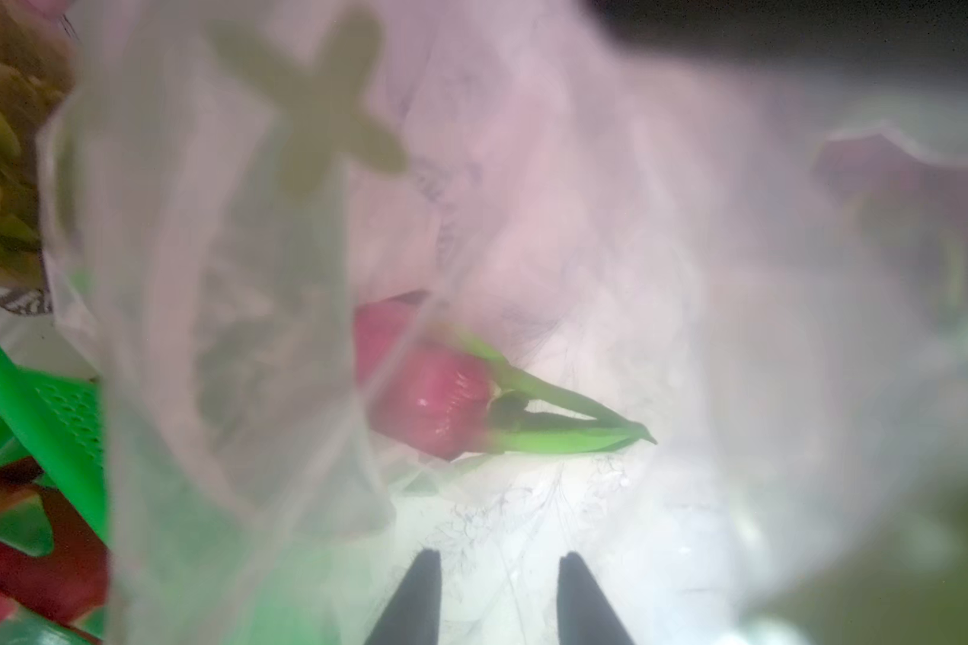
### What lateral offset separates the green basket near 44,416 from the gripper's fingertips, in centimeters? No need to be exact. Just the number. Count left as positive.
21

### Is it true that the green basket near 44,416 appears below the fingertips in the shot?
no

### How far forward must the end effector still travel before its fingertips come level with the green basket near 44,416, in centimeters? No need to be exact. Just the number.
8

